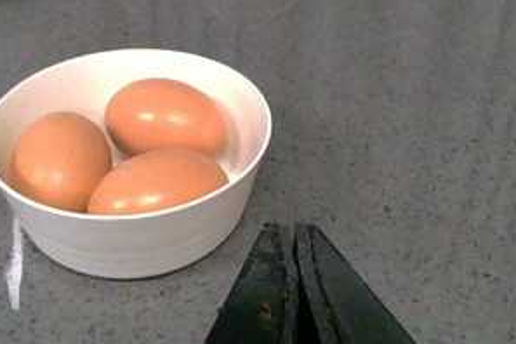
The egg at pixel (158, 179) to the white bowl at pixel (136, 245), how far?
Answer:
approximately 1.0 in
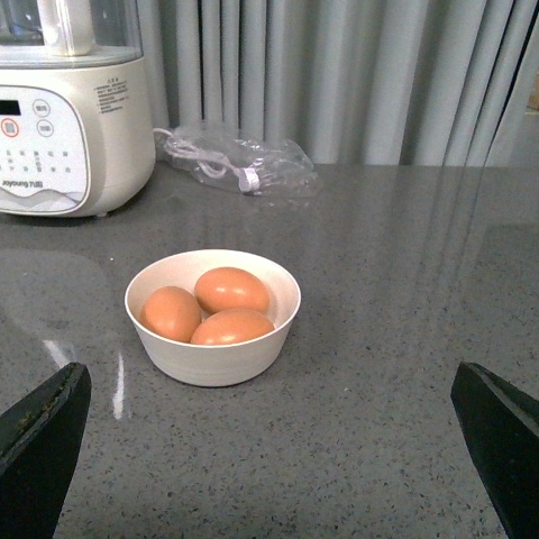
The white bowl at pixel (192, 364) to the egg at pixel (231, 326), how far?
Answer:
approximately 1.3 in
